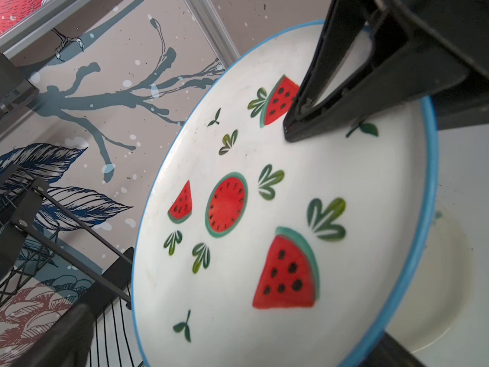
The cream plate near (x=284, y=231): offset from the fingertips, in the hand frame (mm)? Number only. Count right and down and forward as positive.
[+35, -11, +32]
